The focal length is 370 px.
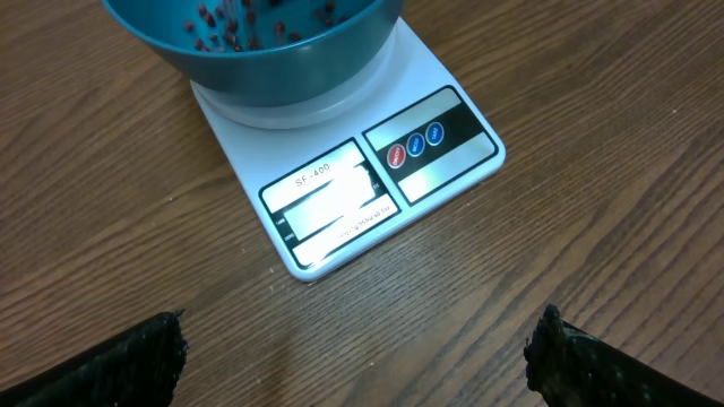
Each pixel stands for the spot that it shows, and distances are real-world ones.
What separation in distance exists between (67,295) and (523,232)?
283 mm

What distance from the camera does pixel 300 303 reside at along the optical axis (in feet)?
0.708

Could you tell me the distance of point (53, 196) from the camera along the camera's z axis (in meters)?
0.250

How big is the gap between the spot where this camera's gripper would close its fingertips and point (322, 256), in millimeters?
117

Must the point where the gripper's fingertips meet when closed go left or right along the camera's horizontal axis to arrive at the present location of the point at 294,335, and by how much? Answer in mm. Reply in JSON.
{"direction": "left", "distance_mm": 39}

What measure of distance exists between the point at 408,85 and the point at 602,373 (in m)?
0.202

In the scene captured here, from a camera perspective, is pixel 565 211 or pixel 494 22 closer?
pixel 565 211

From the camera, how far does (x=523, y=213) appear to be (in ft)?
0.746

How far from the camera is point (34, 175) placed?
257 millimetres

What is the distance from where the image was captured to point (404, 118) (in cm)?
23.2

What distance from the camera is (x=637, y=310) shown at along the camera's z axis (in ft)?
0.670

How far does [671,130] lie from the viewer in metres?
0.242

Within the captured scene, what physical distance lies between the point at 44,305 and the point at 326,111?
210 mm

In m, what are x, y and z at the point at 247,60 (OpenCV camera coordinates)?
(-0.050, -0.061, 0.156)

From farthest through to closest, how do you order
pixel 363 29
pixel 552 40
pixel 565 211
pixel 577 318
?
pixel 552 40
pixel 565 211
pixel 577 318
pixel 363 29

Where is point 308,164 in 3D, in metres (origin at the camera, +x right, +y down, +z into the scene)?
(-0.034, -0.024, 0.224)

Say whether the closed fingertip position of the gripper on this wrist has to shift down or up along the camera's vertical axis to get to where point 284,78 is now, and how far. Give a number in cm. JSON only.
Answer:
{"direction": "up", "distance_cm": 9.4}

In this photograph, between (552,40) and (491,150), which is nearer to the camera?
(491,150)

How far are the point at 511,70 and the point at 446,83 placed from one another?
0.062 meters

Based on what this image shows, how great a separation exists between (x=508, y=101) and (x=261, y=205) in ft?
0.595

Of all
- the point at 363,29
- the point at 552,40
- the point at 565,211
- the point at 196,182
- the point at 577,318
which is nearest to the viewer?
the point at 363,29

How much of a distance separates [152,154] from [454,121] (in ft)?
0.684

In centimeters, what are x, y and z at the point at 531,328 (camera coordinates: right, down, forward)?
(9.3, 6.9, 20.4)

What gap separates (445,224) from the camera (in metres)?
0.227

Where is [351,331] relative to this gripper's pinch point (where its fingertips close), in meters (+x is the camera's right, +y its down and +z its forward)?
(-0.006, 0.039, 0.113)

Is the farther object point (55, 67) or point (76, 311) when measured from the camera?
point (55, 67)

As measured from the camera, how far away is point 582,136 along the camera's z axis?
24.4 centimetres
